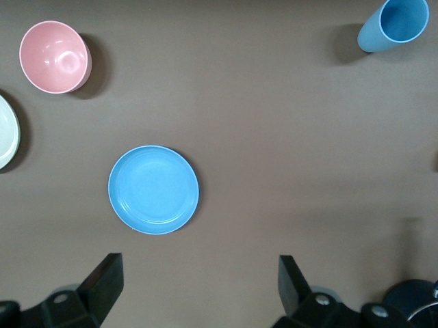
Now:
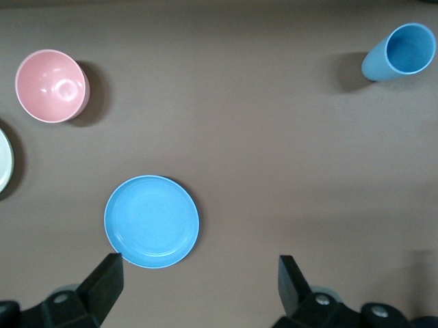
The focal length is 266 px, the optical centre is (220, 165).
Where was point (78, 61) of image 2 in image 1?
[80, 33]
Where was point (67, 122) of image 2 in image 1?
[70, 94]
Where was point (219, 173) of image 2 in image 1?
[218, 143]
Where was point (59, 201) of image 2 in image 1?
[65, 171]
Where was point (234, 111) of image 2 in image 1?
[232, 83]
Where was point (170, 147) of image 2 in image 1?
[171, 119]
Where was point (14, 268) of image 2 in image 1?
[24, 235]
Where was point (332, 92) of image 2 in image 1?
[329, 64]
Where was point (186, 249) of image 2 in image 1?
[186, 216]
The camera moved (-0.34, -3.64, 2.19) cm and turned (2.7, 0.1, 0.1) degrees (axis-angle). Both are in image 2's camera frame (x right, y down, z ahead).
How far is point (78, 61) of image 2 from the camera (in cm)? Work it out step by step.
In image 1: (80, 33)
Lens distortion: small
Corrected for the turn = (80, 33) rotated by (-2.7, -0.1, -0.1) degrees = (82, 48)
Disparity in y = 48 - 61 = -13 px
Pixels from centre = 48 - 165 = -117 px
Depth = (focal length * move down - pixels from centre * move ahead) / disparity = (266 * (-3.64) - (-117) * 2.19) / (-13) = (-968.24 - (-256.23)) / (-13) = -712.01 / (-13) = 54.8 cm
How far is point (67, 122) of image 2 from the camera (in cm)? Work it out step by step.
In image 1: (70, 94)
Lens distortion: small
Corrected for the turn = (70, 94) rotated by (-2.7, -0.1, -0.1) degrees = (71, 107)
Disparity in y = 107 - 122 = -15 px
Pixels from centre = 107 - 165 = -58 px
Depth = (focal length * move down - pixels from centre * move ahead) / disparity = (266 * (-3.64) - (-58) * 2.19) / (-15) = (-968.24 - (-127.02)) / (-15) = -841.22 / (-15) = 56.1 cm
